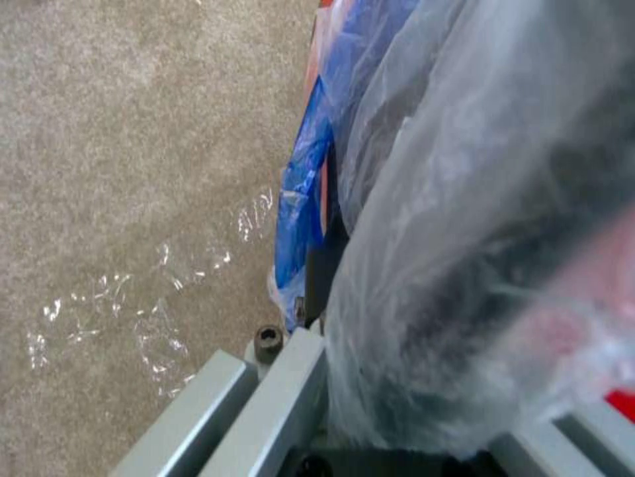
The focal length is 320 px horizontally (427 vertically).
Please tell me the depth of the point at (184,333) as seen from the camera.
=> 12.9 inches
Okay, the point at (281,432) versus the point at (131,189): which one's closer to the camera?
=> the point at (281,432)
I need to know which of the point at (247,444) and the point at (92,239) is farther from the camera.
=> the point at (92,239)
